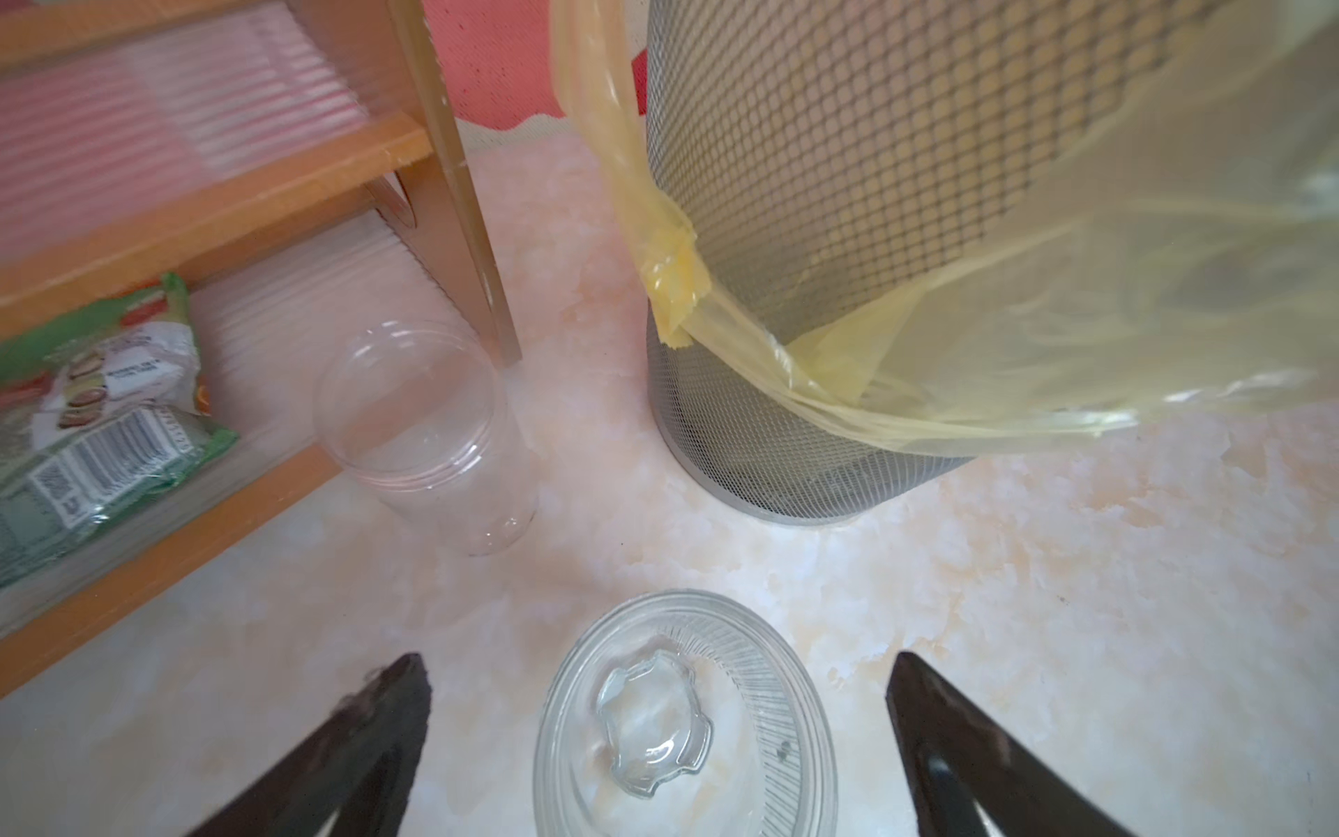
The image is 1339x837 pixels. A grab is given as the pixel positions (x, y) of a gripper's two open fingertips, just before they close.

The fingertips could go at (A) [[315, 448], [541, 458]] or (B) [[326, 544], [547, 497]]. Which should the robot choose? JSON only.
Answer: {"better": "A", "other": "slips"}

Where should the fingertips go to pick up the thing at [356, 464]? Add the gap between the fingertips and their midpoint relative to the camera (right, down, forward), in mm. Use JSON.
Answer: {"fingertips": [[335, 499], [520, 373]], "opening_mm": 84, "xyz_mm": [-94, 8, 194]}

